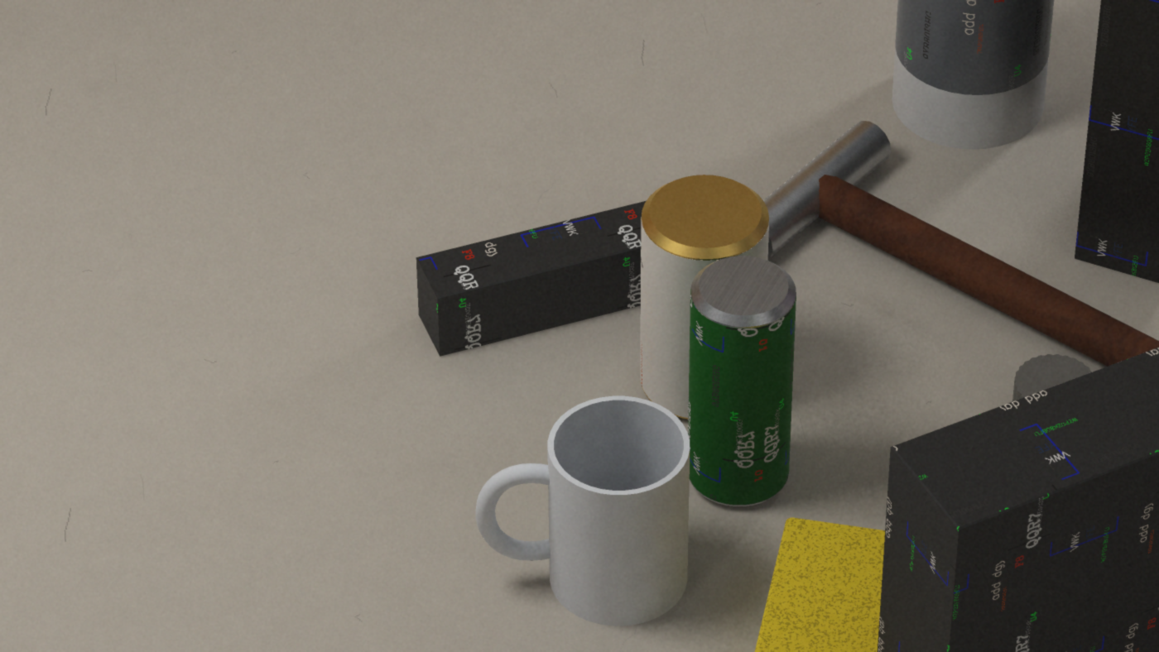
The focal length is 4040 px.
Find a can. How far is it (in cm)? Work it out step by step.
Pixel: (741, 380)
Opposite edges: (688, 379), (793, 382)
Size in pixels = √((793 − 688)² + (382 − 379)²) = 105 px
Actual size ≈ 5.3 cm
Distance from the camera = focal length × actual size ÷ size in pixels = 4040 × 5.3 ÷ 105 = 203.9 cm
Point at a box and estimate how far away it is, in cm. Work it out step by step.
Pixel: (531, 280)
Opposite edges: (418, 309), (640, 254)
Size in pixels = √((640 − 418)² + (309 − 254)²) = 229 px
Actual size ≈ 12.4 cm
Distance from the camera = focal length × actual size ÷ size in pixels = 4040 × 12.4 ÷ 229 = 218.8 cm
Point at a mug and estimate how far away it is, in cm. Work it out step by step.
Pixel: (607, 510)
Opposite edges: (580, 617), (584, 402)
Size in pixels = √((584 − 580)² + (617 − 402)²) = 215 px
Actual size ≈ 10.9 cm
Distance from the camera = focal length × actual size ÷ size in pixels = 4040 × 10.9 ÷ 215 = 204.8 cm
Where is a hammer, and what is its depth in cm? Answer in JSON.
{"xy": [936, 248], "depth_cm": 221.2}
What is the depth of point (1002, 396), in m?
2.159
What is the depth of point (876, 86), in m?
2.353
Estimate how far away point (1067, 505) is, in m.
1.818
